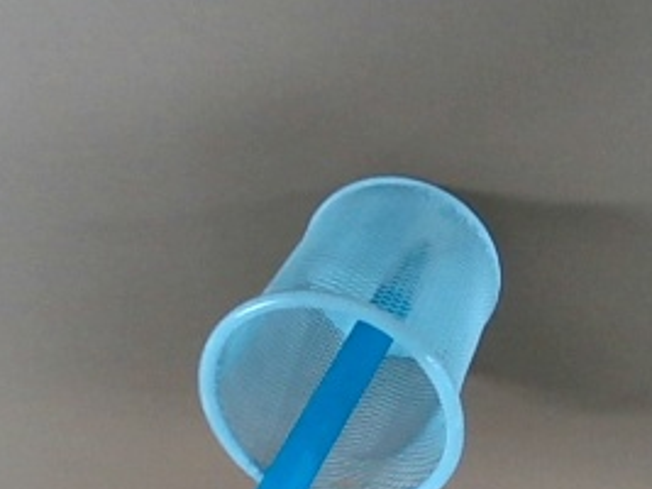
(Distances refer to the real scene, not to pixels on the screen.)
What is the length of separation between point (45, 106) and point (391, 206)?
0.529 ft

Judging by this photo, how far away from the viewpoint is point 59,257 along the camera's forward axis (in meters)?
0.44

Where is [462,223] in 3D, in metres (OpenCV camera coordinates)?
(0.051, -0.007, 0.361)

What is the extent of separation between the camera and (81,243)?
434 mm

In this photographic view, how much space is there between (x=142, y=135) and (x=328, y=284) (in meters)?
0.14

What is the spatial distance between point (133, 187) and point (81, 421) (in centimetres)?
14.8

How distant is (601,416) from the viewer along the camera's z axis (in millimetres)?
385

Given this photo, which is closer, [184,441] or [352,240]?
[352,240]

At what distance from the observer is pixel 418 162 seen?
363 mm

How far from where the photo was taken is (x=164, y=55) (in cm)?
37.7

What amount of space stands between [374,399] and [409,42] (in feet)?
0.46

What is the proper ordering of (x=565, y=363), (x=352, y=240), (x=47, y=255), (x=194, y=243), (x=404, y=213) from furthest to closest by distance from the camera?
(x=47, y=255) > (x=194, y=243) > (x=565, y=363) > (x=404, y=213) > (x=352, y=240)

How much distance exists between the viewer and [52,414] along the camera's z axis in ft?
1.62

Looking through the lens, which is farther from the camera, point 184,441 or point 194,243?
point 184,441

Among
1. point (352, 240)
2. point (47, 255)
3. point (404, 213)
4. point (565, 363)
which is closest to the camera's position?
point (352, 240)

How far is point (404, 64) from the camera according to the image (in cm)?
34.8

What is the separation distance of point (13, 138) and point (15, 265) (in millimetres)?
67

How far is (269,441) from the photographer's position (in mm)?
340

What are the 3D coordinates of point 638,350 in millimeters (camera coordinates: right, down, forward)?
(120, 41, 367)

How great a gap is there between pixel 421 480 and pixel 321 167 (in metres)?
0.13

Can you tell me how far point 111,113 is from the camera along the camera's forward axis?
39.8cm

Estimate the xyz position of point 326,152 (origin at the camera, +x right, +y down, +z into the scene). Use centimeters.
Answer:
(0.0, -3.5, 37.4)
